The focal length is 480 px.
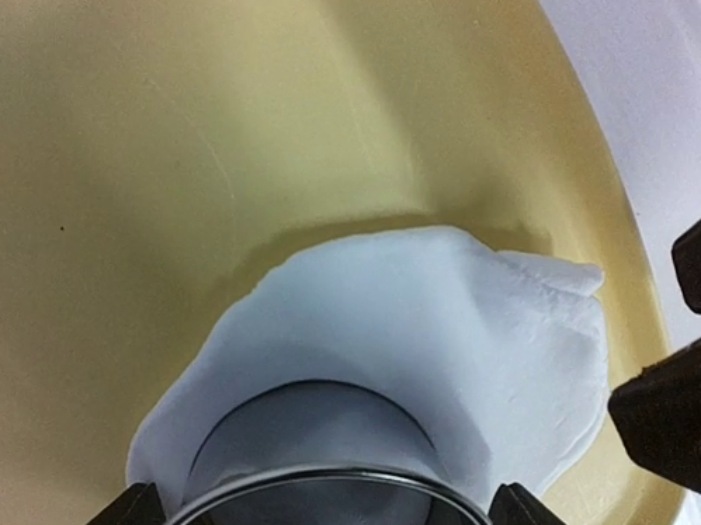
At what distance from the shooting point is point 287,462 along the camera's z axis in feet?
0.229

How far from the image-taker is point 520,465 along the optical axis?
3.79 inches

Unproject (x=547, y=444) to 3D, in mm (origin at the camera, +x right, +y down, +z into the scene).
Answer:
(44, 41, 96)

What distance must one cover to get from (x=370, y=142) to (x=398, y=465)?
5.9cm

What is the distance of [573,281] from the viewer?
0.090m

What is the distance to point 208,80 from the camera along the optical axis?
0.083 meters

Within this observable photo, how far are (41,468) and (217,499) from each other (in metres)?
0.060

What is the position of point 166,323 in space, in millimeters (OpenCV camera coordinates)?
(-36, 12, 90)

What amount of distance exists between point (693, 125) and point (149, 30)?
0.135 m

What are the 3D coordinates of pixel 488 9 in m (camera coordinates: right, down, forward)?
(0.030, -0.054, 0.089)

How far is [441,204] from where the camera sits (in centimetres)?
9.5

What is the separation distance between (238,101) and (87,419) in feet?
0.244

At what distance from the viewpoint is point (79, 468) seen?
9.1 cm

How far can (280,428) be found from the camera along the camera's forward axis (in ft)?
0.255

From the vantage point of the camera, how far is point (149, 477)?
8.4 cm

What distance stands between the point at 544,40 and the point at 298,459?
0.321 feet

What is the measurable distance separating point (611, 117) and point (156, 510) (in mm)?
137

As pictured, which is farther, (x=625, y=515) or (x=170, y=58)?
(x=625, y=515)

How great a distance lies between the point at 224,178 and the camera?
8.7 centimetres

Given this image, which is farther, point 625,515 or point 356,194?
point 625,515

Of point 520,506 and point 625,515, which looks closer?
point 520,506
